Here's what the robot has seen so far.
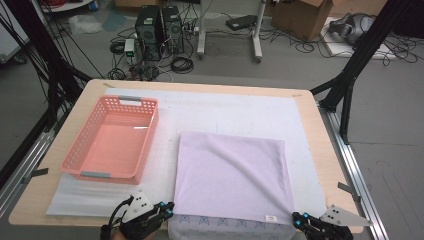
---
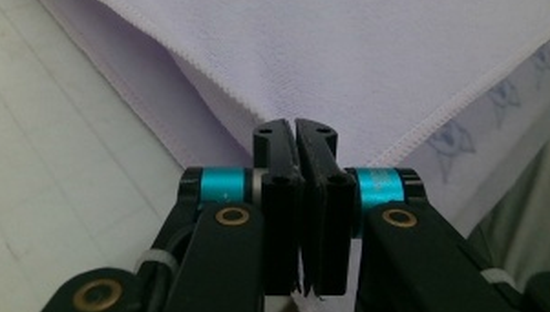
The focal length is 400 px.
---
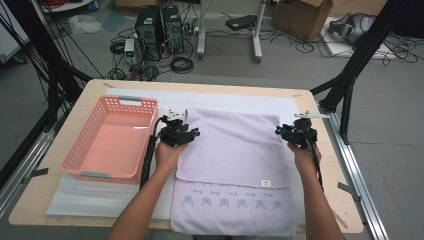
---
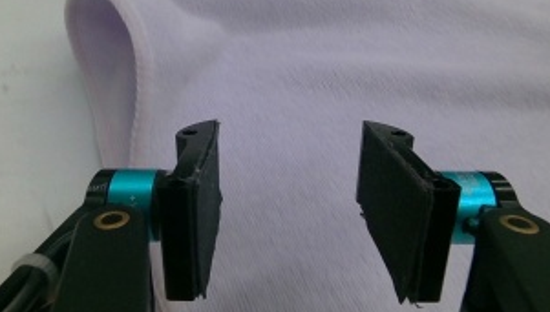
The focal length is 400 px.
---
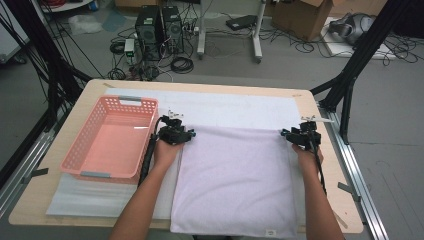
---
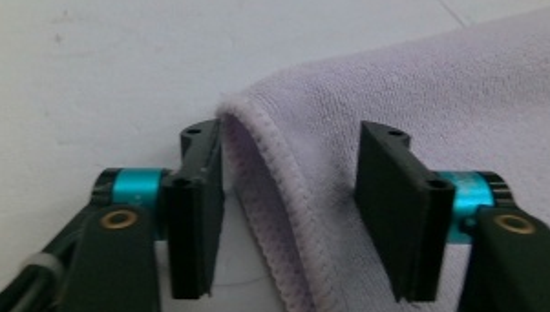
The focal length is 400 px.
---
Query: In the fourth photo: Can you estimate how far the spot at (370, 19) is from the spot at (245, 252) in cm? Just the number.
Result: 14.8
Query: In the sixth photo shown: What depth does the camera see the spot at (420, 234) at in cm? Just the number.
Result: 7.2
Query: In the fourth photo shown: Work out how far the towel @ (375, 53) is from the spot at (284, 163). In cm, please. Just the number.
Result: 8.8
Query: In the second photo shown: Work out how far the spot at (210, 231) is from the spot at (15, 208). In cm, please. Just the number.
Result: 8.8
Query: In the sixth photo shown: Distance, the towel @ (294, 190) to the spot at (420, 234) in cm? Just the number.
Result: 2.8
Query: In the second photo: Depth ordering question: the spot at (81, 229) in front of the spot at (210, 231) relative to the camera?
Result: nope
